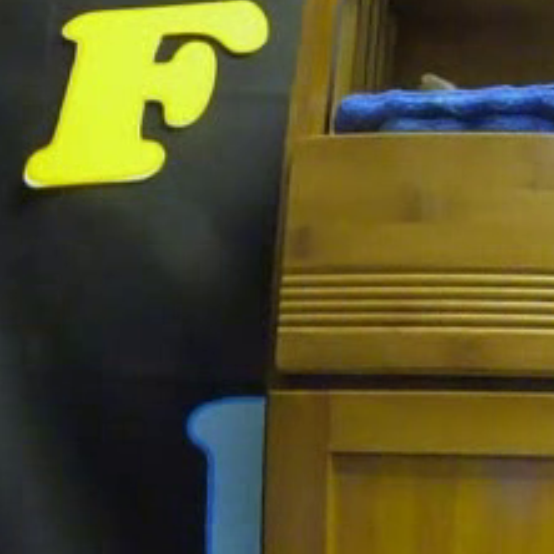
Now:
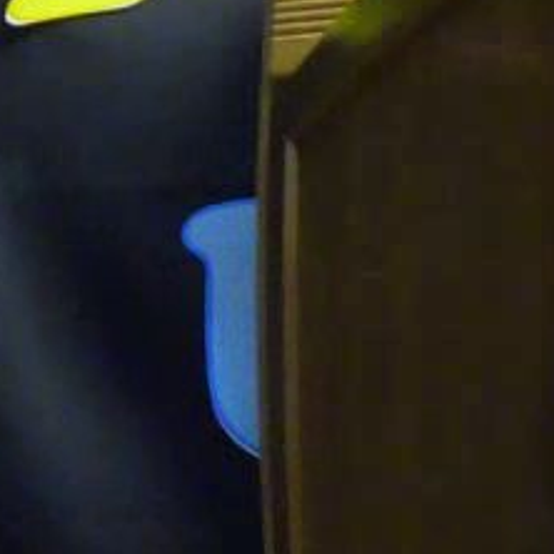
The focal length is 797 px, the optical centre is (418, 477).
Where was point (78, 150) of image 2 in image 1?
[90, 328]
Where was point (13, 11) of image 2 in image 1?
[32, 171]
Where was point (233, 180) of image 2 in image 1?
[239, 379]
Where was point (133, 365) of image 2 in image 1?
[136, 542]
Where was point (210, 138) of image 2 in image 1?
[218, 332]
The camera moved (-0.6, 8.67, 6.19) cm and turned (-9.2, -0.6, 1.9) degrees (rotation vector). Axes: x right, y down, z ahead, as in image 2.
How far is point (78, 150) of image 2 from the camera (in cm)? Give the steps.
Same point in image 1: (90, 328)
Lens distortion: too large to triangulate
Depth ~ 73.2 cm
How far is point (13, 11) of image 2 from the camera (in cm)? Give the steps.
Same point in image 1: (32, 171)
Lens distortion: too large to triangulate
Depth ~ 69.5 cm
